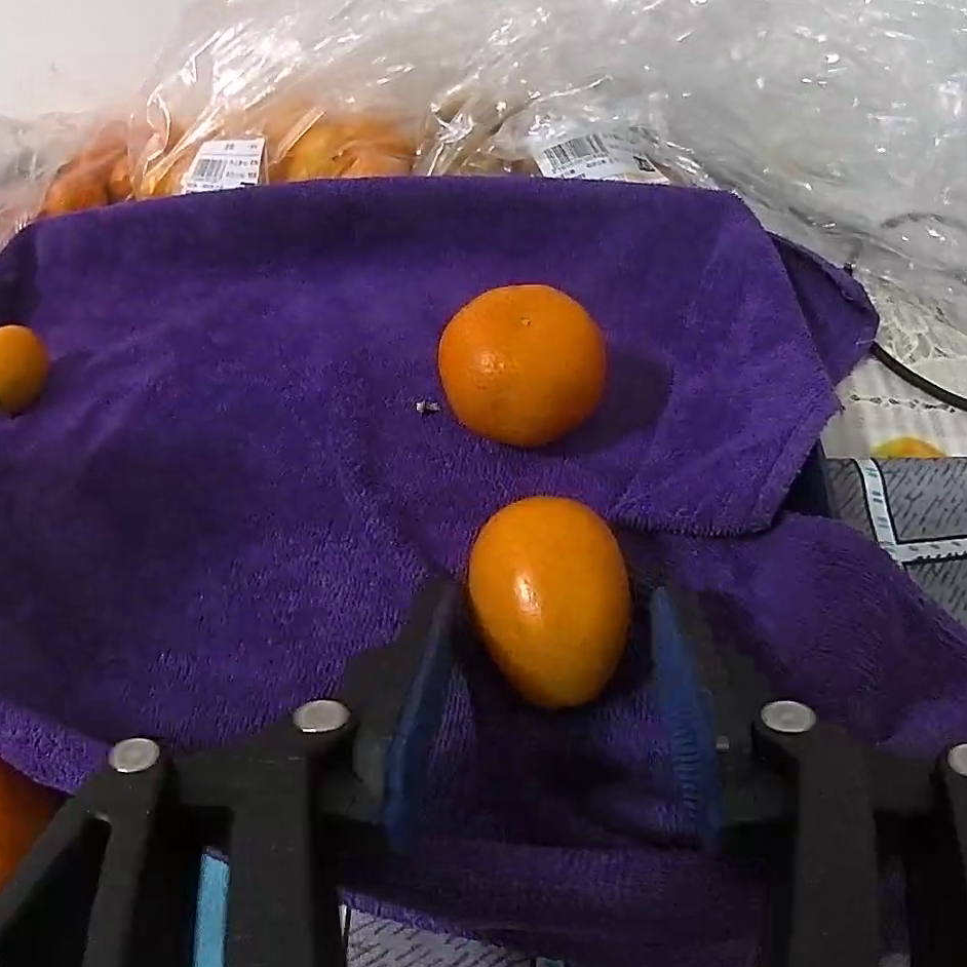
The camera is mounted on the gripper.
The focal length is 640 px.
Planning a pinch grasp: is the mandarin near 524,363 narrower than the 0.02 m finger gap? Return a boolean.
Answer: false
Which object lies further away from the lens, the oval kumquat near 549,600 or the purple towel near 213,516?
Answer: the purple towel
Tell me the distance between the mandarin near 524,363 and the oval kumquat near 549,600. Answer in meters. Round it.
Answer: ~0.06 m
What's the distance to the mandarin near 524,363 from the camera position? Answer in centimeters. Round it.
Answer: ~15 cm
